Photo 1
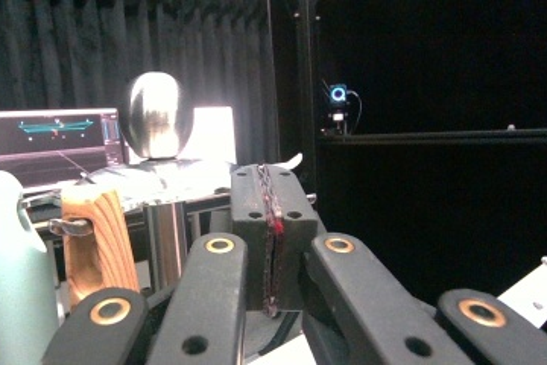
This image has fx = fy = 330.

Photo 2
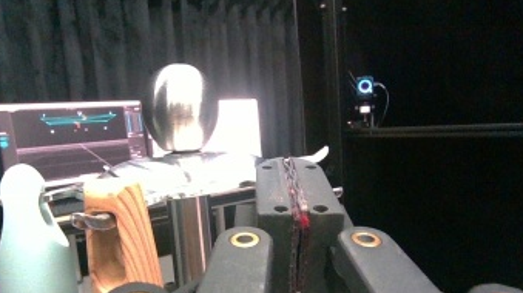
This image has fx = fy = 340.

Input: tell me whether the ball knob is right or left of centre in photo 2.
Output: Left.
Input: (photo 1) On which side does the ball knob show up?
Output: Left.
